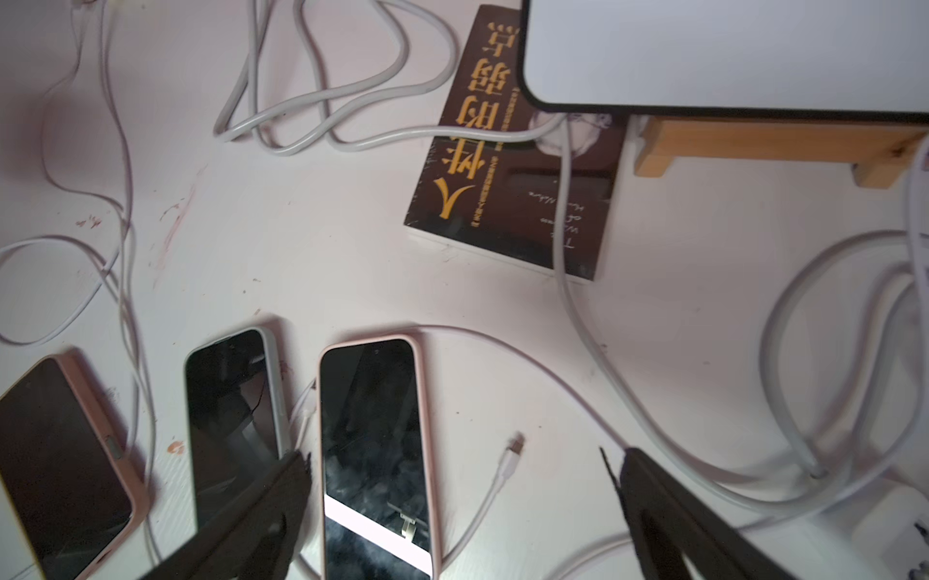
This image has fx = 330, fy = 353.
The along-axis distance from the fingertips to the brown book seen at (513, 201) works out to 0.184 m.
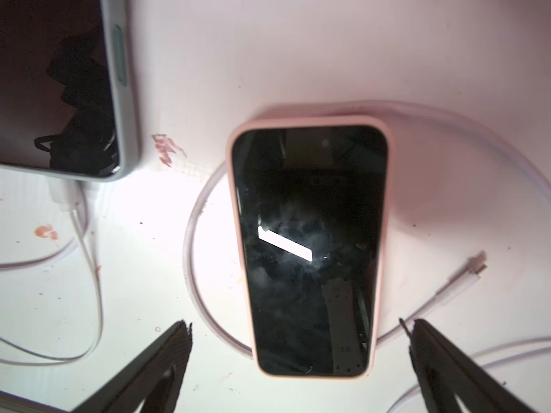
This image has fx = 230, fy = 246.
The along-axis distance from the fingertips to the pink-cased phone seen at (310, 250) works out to 0.035 m.
